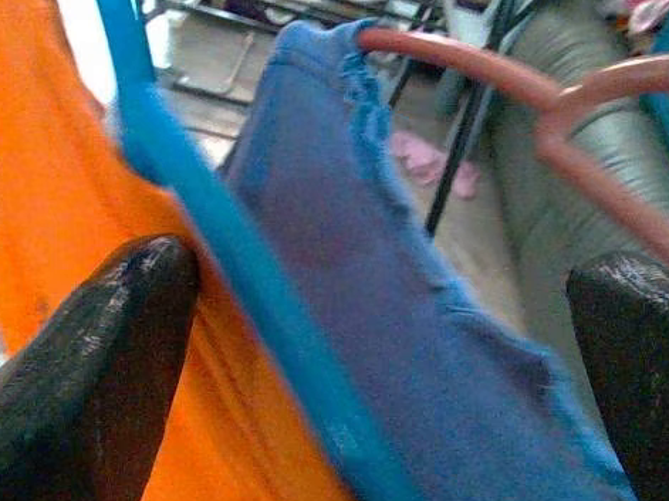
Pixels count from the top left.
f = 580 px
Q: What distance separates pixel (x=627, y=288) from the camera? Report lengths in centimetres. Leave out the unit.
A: 8.4
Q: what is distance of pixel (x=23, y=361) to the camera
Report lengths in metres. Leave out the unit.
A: 0.063
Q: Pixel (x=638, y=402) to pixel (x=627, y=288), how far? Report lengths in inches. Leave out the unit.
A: 0.6
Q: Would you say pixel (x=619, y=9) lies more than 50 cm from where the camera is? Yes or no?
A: yes
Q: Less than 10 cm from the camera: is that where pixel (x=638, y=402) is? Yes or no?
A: yes
